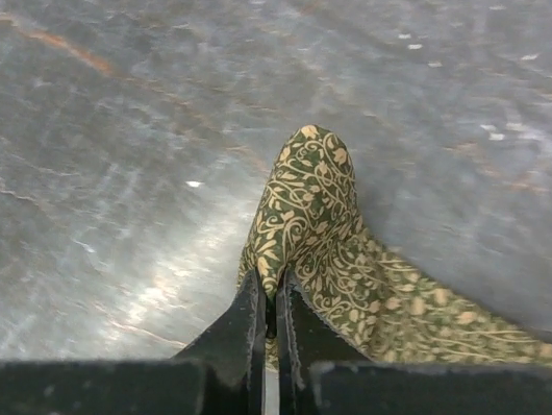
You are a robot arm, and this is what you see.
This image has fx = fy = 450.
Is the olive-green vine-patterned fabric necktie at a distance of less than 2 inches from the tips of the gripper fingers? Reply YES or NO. NO
